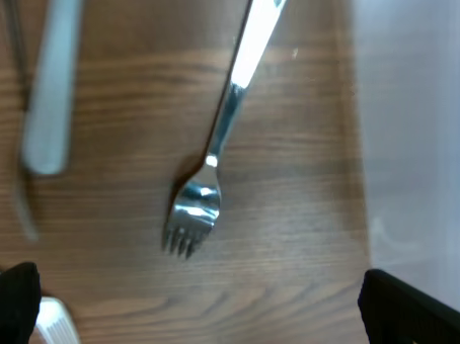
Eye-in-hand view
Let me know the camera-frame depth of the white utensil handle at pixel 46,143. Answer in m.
0.188 metres

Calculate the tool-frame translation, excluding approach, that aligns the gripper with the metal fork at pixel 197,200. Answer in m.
0.002 metres to the left, then 0.037 metres down

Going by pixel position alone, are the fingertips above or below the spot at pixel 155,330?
above

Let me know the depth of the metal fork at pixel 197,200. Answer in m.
0.201 metres

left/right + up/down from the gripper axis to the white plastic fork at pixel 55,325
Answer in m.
0.106 metres to the left, then 0.138 metres down

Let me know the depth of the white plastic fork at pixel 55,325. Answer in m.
0.237 metres

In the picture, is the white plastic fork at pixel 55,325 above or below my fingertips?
below

